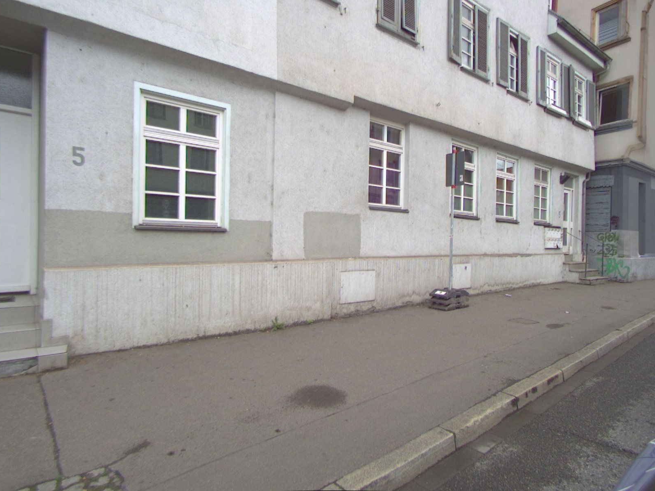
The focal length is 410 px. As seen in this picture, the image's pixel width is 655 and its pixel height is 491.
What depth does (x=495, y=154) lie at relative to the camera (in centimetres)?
996

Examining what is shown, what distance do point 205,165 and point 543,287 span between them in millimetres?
9178

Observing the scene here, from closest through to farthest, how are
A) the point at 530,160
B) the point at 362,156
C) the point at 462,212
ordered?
the point at 362,156, the point at 462,212, the point at 530,160

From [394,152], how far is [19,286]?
21.1ft

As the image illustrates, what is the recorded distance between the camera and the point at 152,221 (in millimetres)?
5111

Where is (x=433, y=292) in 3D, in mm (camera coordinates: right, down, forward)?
(2036, 869, 7763)

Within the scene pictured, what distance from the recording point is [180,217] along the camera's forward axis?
5.33 meters

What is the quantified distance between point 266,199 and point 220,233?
88 centimetres

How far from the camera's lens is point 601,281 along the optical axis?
1211cm

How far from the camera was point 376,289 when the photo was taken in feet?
23.9

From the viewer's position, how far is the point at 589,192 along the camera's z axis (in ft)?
46.7

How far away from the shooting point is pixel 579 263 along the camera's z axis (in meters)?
12.6

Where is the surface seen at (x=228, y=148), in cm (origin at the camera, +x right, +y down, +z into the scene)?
(-137, -129, 565)

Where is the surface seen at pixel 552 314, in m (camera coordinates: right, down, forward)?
(4.03, 1.19, 7.21)

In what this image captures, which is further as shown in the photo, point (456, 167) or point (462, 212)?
point (462, 212)

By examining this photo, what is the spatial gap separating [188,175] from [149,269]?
1329 millimetres

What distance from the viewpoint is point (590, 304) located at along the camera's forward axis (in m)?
8.35

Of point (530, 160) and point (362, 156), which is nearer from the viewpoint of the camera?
point (362, 156)

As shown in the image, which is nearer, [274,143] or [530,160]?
[274,143]

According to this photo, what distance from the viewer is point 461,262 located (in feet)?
29.2

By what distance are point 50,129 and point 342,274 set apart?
4320 mm

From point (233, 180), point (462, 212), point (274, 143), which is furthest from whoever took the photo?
point (462, 212)

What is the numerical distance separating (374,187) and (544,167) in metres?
6.81
